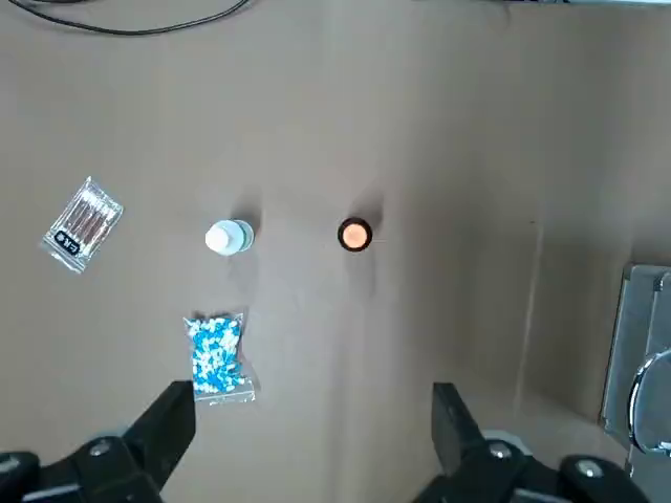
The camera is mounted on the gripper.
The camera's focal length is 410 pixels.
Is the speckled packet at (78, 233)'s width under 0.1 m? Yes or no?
yes
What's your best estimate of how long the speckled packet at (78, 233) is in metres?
0.126 m
